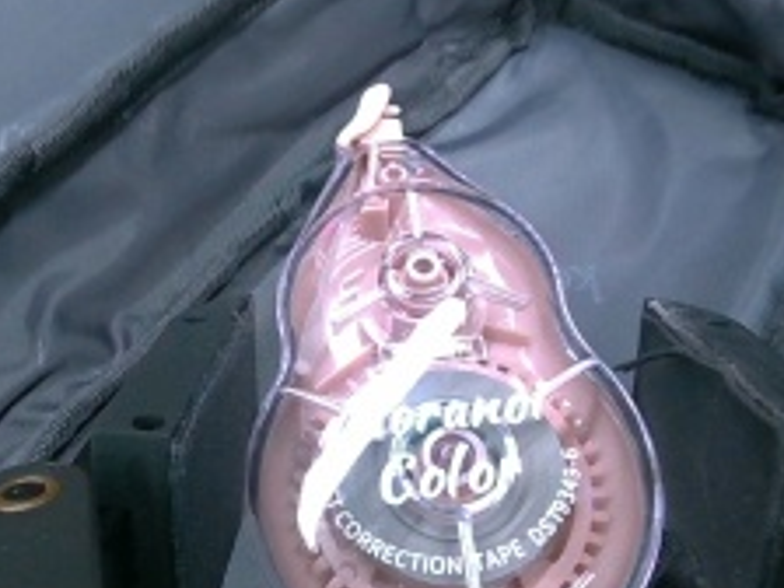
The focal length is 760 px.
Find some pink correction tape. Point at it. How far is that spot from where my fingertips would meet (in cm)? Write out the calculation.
Where the fingertips would meet: pixel (450, 369), depth ≈ 11.4 cm
Pink correction tape: pixel (460, 502), depth ≈ 7.7 cm
Forward = object depth - fingertip depth = 7.7 - 11.4 = -3.7 cm
Right of the fingertips ≈ -0.2 cm
Down from the fingertips ≈ 1.1 cm
Total distance = sqrt(forward^2 + right^2 + down^2) = sqrt((-3.7)^2 + (-0.2)^2 + 1.1^2) = 3.9 cm
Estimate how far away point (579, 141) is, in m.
0.172
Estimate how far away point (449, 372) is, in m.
0.081
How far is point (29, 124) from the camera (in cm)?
13.3
